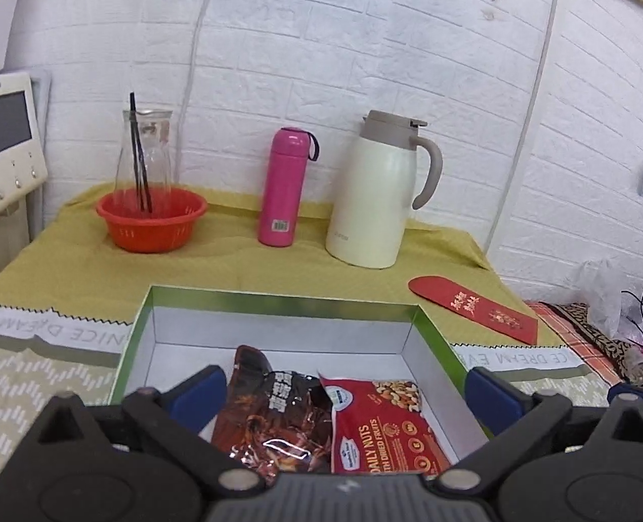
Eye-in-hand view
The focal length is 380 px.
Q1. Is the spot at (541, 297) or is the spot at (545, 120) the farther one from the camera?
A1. spot at (541, 297)

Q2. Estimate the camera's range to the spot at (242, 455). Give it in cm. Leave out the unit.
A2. 23.7

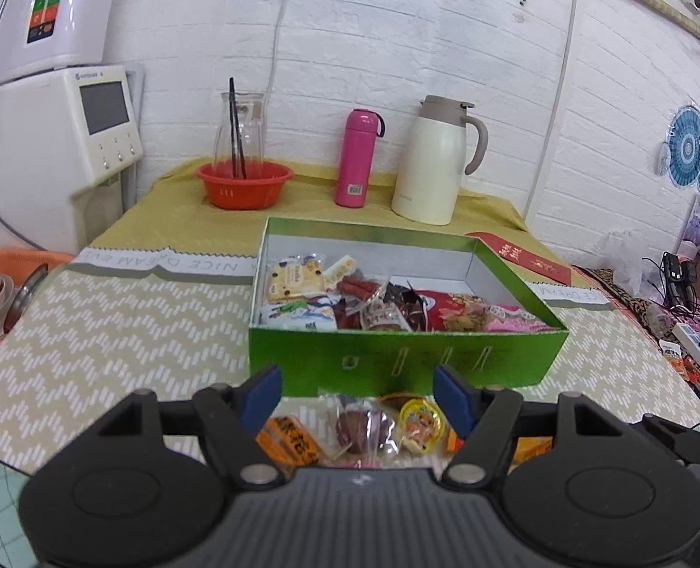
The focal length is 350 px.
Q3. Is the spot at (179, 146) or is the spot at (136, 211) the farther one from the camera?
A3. spot at (179, 146)

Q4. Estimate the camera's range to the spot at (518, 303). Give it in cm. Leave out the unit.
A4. 36.1

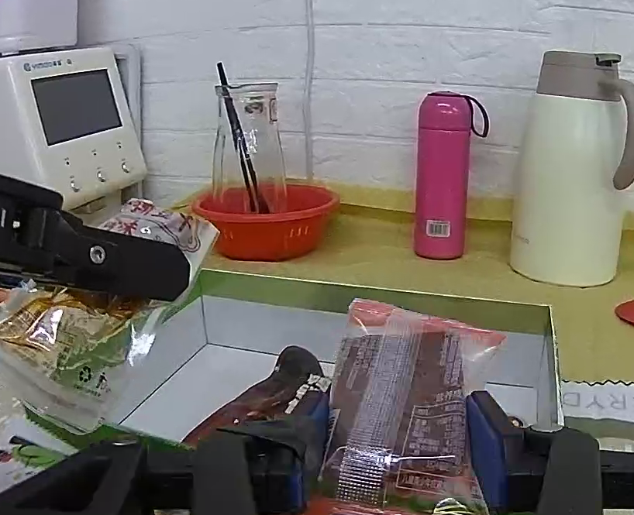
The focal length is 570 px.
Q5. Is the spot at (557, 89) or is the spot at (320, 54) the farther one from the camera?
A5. spot at (320, 54)

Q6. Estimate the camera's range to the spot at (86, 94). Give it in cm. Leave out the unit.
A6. 78.4

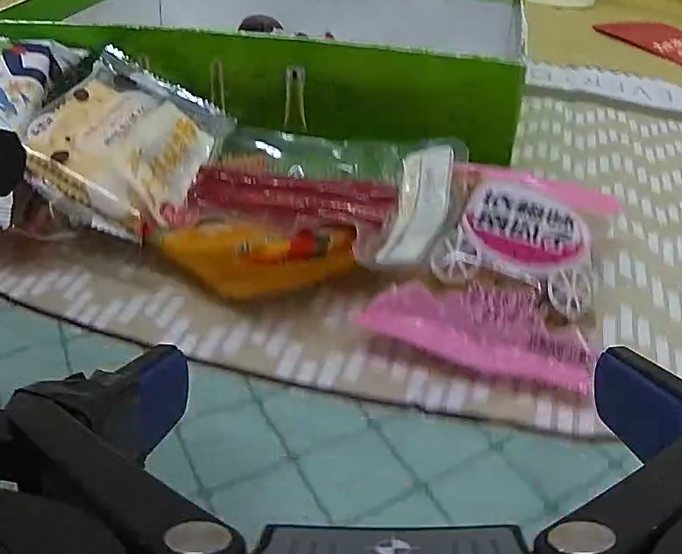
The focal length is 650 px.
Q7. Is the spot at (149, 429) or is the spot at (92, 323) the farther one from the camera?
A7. spot at (92, 323)

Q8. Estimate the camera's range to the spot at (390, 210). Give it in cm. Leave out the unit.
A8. 22.1

